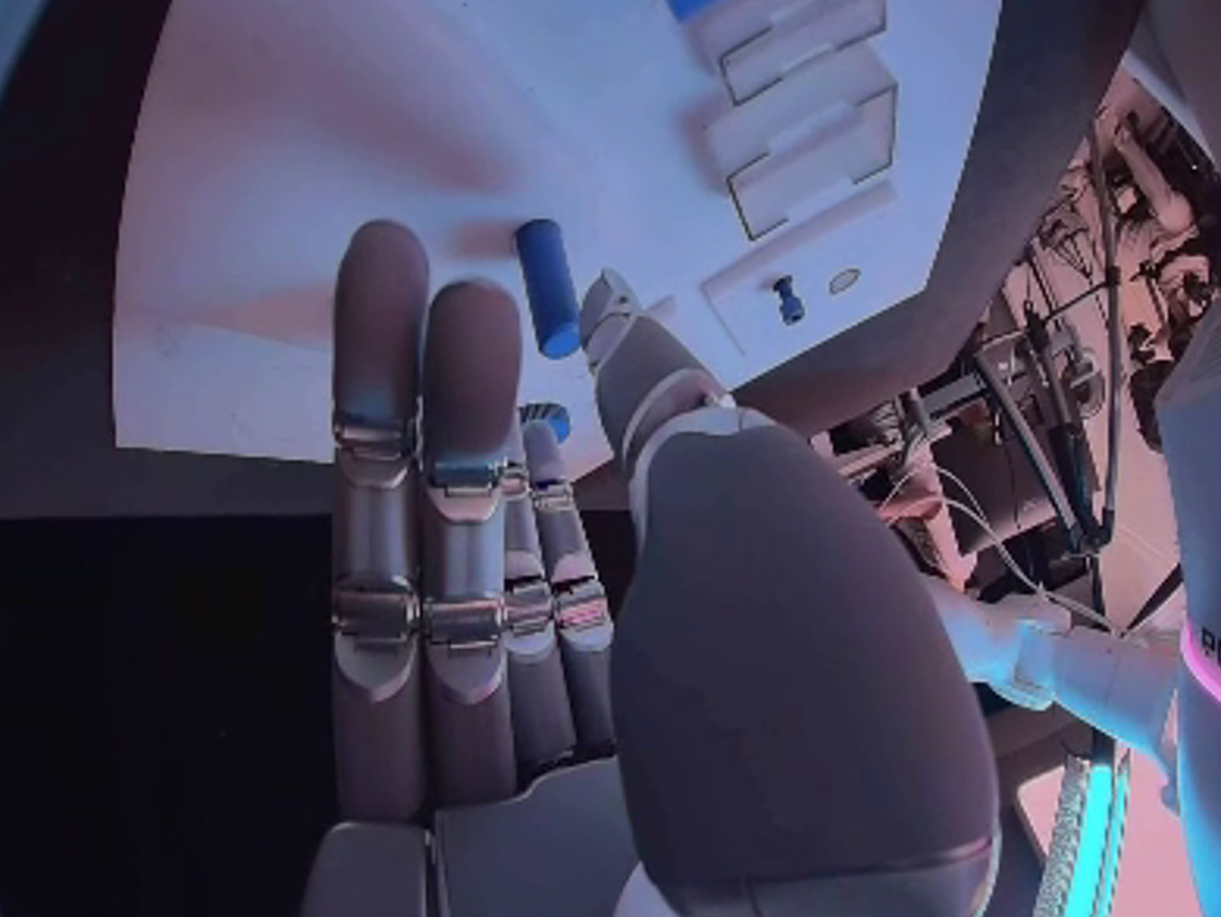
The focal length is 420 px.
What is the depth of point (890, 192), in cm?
17.0
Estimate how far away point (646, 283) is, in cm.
19.6
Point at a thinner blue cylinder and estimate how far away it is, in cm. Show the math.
Location: (543, 258)
Edge pixels: (536, 220), (563, 355)
Apparent span = sqrt((563 - 536)^2 + (355 - 220)^2) = 138 px
Physical span: about 4.5 cm
Distance = focal length * physical span / apparent span = 420 * 4.5 / 138 = 13.7 cm
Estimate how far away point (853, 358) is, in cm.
40.6
